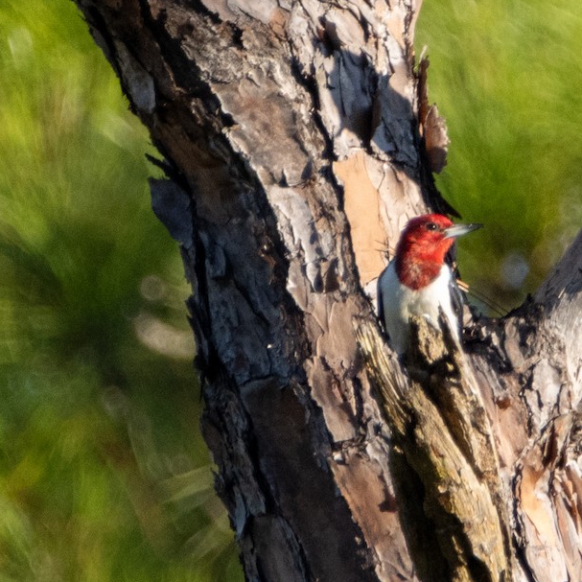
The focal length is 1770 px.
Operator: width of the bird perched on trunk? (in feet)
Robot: ~0.2 feet
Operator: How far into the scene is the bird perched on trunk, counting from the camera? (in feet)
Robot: ~4.3 feet
